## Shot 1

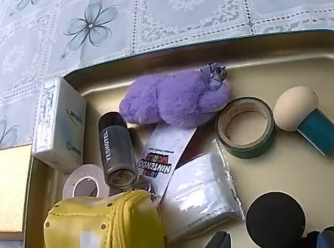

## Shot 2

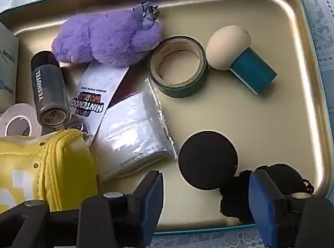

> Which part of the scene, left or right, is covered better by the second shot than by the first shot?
right
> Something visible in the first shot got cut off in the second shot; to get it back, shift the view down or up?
up
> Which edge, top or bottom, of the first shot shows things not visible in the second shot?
top
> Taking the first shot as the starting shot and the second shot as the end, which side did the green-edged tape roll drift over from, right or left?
right
